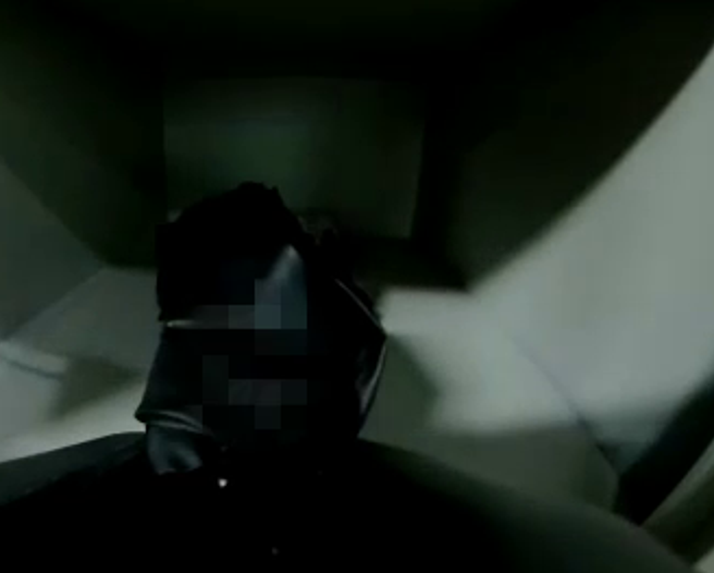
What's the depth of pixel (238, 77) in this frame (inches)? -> about 13.0 inches
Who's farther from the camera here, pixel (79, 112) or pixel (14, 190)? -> pixel (79, 112)
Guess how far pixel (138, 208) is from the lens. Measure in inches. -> about 11.4 inches
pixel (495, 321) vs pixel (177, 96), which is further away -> pixel (177, 96)
